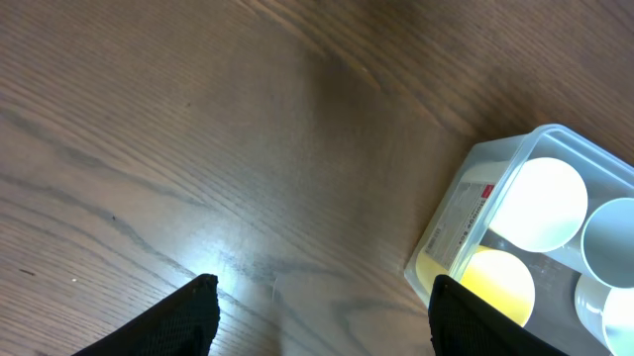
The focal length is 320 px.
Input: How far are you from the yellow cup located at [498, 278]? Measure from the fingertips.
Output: About 220 mm
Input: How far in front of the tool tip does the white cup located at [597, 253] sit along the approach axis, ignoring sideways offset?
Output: About 144 mm
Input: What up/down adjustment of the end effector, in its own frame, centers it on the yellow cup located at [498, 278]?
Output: Down by 112 mm
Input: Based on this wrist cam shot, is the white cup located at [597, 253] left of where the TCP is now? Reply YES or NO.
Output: NO
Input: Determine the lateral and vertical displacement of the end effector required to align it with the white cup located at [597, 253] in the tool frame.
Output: Right by 236 mm and down by 104 mm
